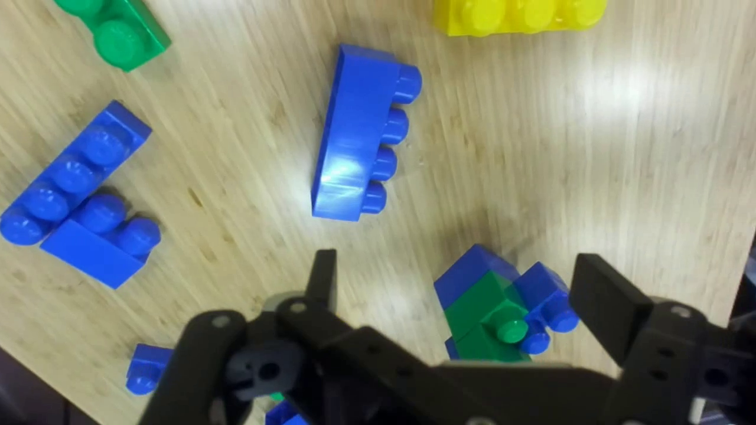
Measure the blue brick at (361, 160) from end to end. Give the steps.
Real span: about 12.9 cm
Opposite edges: (350, 220), (383, 52)
Apparent span = sqrt((383 - 350)^2 + (220 - 52)^2) = 171 px
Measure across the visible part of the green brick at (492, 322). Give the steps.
Real span: about 6.1 cm
Opposite edges: (465, 291), (511, 343)
Apparent span = sqrt((511 - 465)^2 + (343 - 291)^2) = 69 px
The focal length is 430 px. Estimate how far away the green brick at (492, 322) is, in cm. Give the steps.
Distance from the camera = focal length * real span / apparent span = 430 * 6.1 / 69 = 38.0 cm
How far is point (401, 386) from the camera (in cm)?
8.1
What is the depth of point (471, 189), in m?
0.389
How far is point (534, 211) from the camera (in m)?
0.412
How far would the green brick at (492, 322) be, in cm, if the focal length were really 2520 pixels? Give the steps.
Distance from the camera = focal length * real span / apparent span = 2520 * 6.1 / 69 = 222.8 cm
